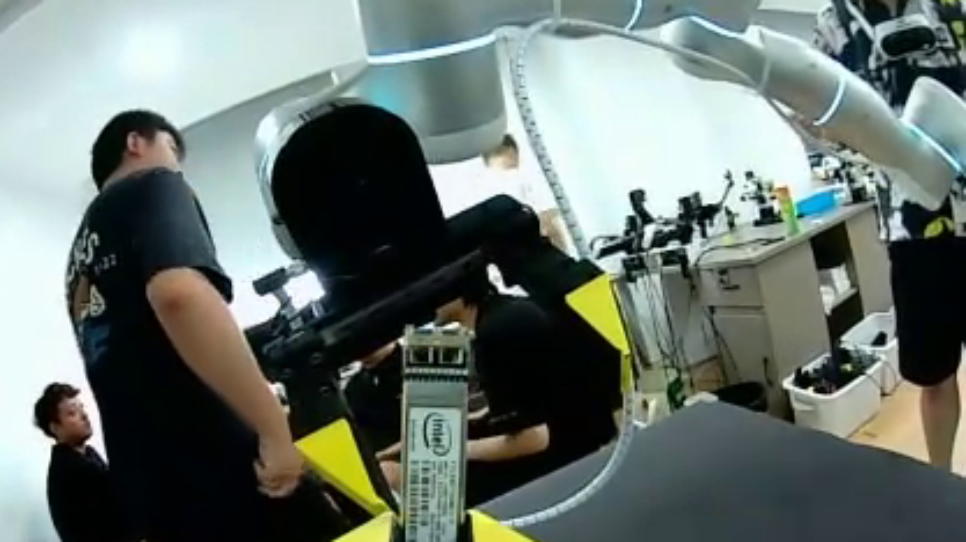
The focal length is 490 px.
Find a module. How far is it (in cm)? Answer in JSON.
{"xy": [434, 457], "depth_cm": 9.9}
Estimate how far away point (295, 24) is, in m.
2.240
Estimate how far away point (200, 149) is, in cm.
264.8
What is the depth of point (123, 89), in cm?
210.3
